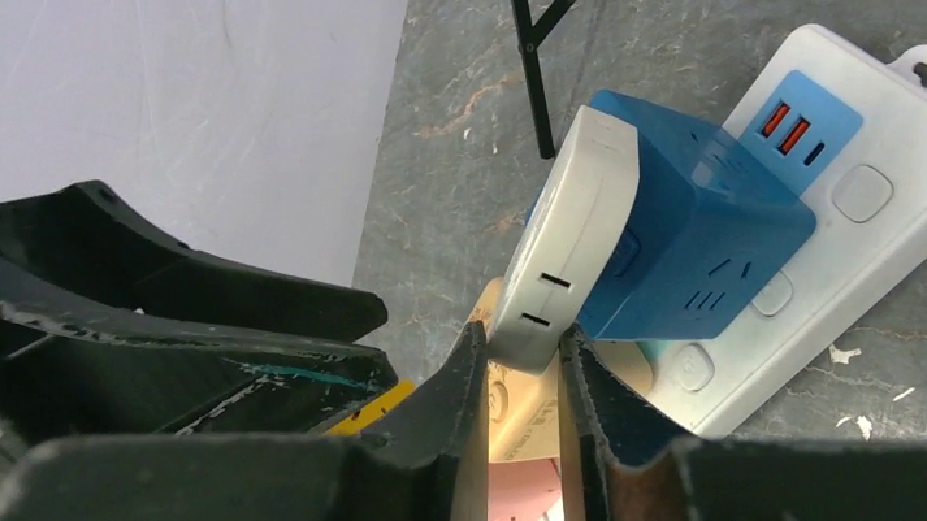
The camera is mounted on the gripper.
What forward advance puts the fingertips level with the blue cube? 2.1cm.
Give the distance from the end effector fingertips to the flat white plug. I'd put it at 3.8cm.
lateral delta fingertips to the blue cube 4.5cm to the right, approximately.
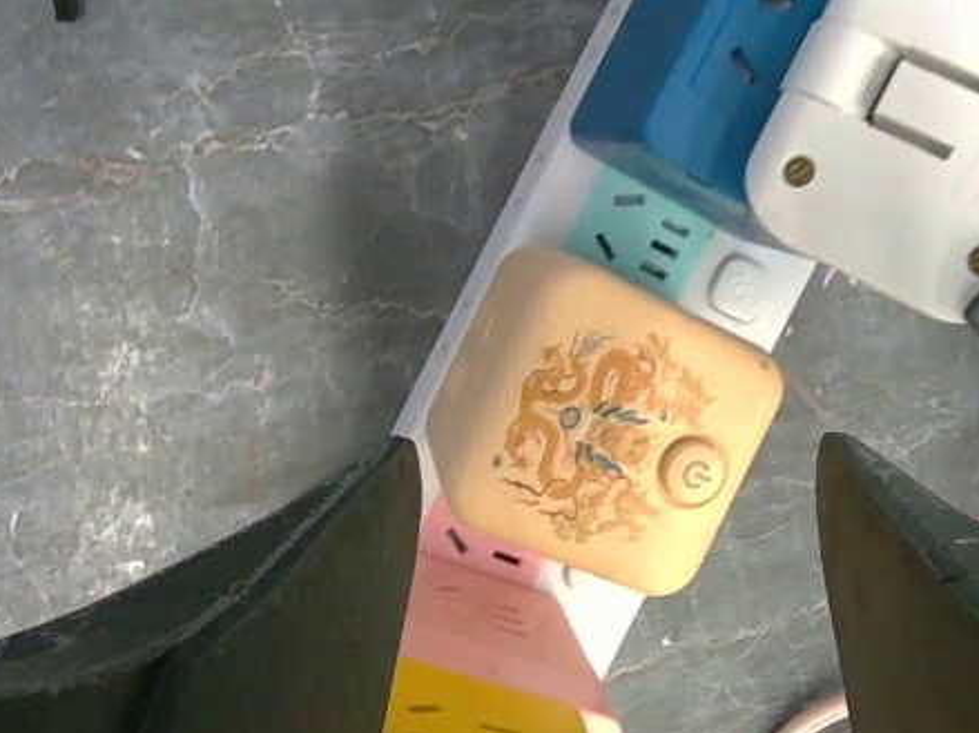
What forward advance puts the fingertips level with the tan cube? 2.7cm.
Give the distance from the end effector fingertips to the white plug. I'd put it at 8.4cm.
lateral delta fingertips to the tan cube 0.2cm to the left, approximately.
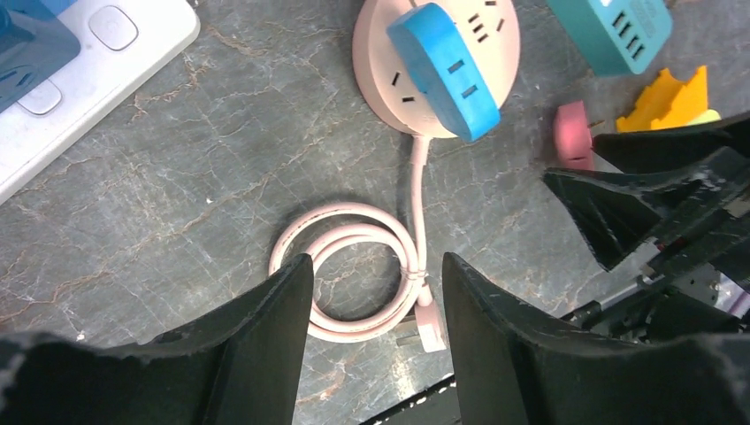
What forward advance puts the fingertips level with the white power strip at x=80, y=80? 6.7cm.
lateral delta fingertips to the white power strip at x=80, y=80 12.6cm to the left, approximately.
